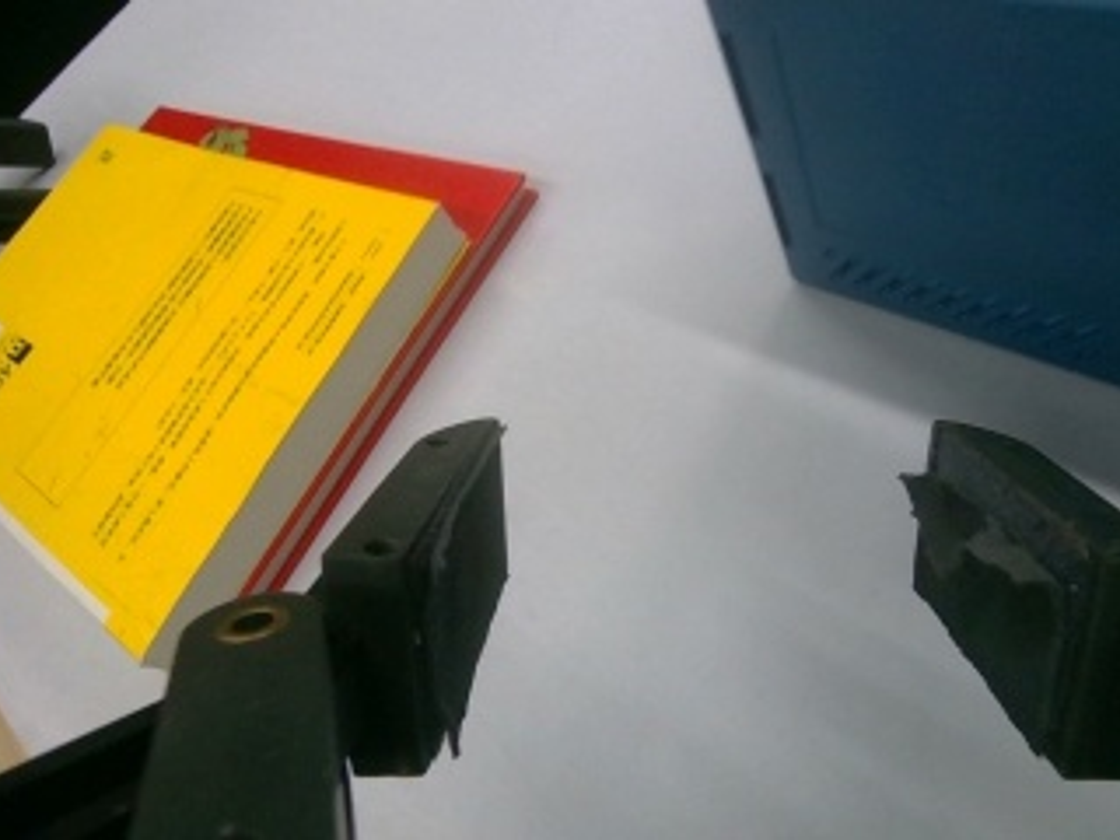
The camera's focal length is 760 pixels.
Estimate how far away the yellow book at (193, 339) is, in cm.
23.1
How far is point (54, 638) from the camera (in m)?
0.241
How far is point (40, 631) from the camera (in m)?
0.245
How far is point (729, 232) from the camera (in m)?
0.218
